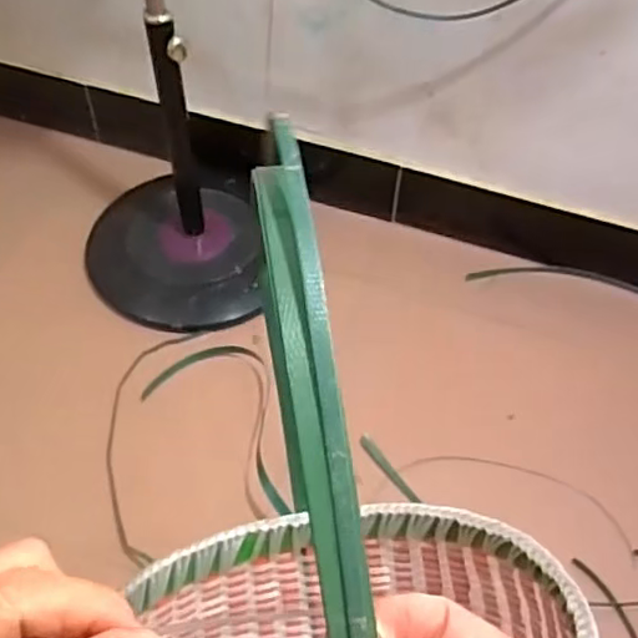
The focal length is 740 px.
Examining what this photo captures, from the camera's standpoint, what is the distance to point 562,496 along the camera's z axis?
1.005 m

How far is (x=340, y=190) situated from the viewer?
1.372 meters

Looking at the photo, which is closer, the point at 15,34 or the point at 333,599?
the point at 333,599

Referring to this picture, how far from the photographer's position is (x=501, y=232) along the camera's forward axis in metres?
1.272

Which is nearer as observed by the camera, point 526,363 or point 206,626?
point 206,626

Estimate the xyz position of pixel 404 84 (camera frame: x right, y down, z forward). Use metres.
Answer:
(0.131, -0.355, 1.173)

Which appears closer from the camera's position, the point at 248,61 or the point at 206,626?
the point at 206,626

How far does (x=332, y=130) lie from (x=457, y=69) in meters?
0.238

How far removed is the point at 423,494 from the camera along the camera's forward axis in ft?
3.321

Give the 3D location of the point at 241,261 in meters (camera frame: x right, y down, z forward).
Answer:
(-0.129, -0.093, 1.256)

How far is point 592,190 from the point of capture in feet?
3.790

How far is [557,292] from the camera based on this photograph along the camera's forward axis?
4.124 feet

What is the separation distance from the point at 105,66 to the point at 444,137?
1.969 feet

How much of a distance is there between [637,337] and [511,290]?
215 millimetres

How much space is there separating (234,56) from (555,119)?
0.507 metres

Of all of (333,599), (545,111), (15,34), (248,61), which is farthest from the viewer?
(15,34)

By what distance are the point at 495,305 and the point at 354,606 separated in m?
1.072

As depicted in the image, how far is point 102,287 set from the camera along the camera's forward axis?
1.289 meters

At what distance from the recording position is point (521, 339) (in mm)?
1219

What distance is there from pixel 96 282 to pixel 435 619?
1127mm

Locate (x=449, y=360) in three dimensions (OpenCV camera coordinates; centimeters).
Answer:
(21.3, 7.0, 120.3)

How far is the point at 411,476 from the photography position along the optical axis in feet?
3.379

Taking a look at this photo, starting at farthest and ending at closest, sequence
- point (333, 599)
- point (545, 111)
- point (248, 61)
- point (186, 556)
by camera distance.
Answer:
point (248, 61), point (545, 111), point (186, 556), point (333, 599)
